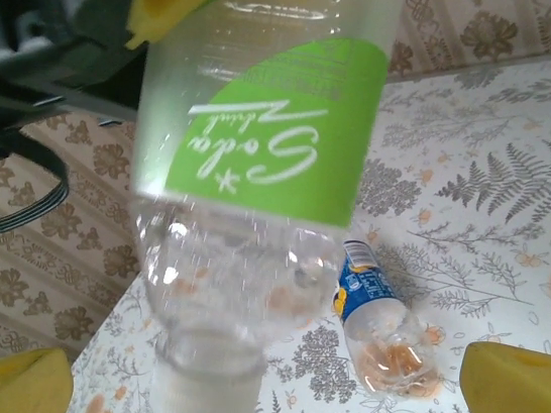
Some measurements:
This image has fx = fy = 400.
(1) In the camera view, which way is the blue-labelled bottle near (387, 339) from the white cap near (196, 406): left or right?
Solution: right
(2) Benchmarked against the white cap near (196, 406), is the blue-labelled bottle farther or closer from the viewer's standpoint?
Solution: farther
